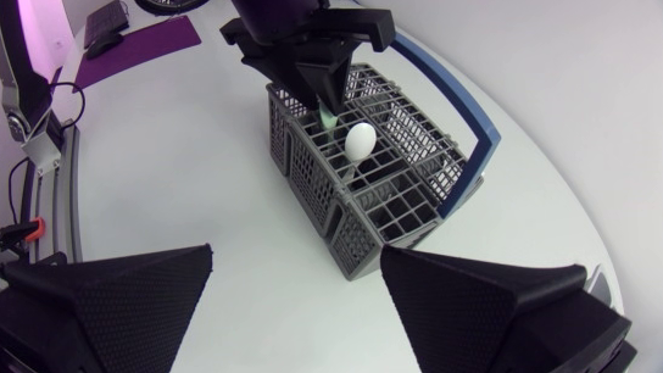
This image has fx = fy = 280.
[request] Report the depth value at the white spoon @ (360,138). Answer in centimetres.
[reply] 23.3 centimetres
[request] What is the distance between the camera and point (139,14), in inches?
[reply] 26.1 inches
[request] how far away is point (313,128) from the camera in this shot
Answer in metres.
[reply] 0.266 metres
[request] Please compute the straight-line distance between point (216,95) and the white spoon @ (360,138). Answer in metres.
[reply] 0.334 metres
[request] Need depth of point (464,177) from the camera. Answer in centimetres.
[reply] 19.3 centimetres
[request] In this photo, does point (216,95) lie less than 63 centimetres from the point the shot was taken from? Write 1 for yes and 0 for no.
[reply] 1
